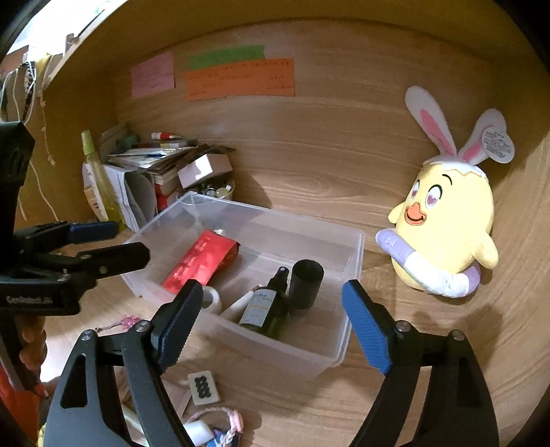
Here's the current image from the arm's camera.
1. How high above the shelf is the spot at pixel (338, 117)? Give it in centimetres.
18.4 centimeters
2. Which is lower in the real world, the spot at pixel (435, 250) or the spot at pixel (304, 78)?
the spot at pixel (435, 250)
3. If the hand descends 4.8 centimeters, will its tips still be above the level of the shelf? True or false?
true
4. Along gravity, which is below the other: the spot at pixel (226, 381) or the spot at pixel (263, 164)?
the spot at pixel (226, 381)
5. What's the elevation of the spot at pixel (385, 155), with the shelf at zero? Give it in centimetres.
13.6 centimeters
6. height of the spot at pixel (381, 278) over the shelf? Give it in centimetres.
0.0 centimeters
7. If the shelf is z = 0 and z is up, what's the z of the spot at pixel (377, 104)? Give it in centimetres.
21.5 centimeters
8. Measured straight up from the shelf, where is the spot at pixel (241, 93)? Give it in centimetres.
21.9 centimeters
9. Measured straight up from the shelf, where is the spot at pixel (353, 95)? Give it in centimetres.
22.2 centimeters
